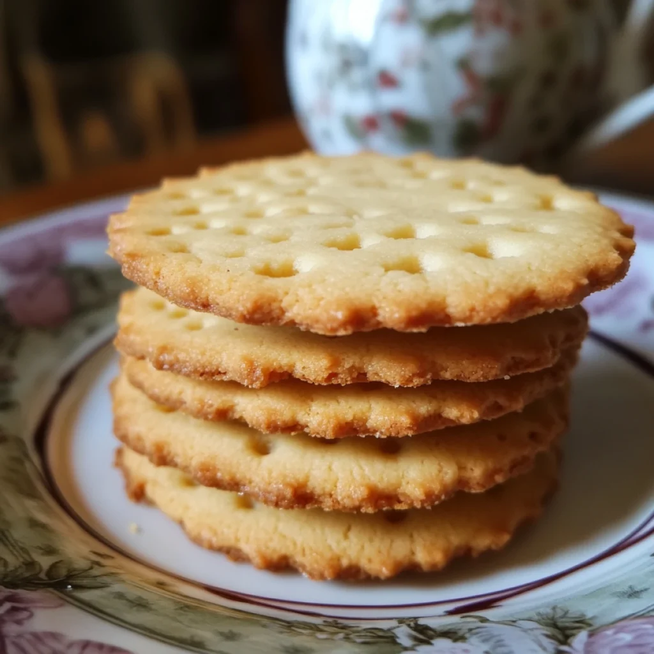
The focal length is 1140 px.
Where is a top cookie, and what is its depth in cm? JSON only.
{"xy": [372, 244], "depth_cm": 14.4}
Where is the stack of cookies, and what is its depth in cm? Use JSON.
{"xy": [352, 354], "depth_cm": 13.6}
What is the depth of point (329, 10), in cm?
21.0
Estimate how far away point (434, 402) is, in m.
0.138
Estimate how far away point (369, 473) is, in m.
0.138
